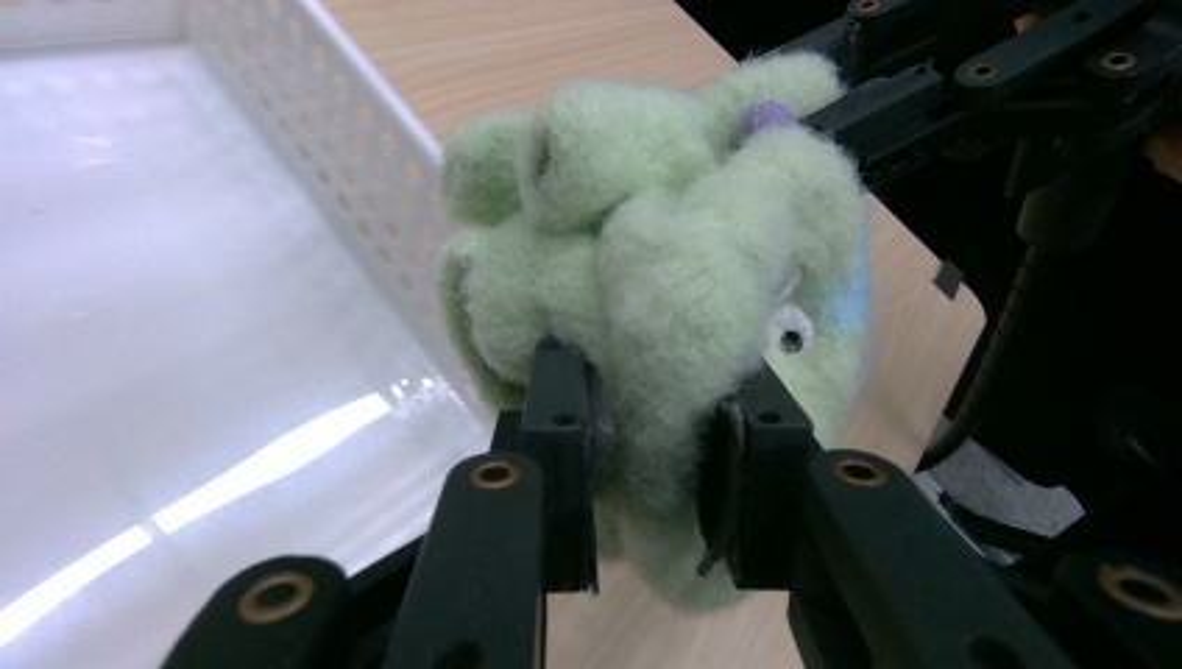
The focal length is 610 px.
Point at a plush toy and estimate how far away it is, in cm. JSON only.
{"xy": [659, 210], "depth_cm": 8.7}
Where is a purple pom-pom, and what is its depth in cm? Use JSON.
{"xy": [765, 115], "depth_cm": 10.6}
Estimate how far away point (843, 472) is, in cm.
7.0
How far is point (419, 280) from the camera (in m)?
0.237
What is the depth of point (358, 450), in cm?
22.4
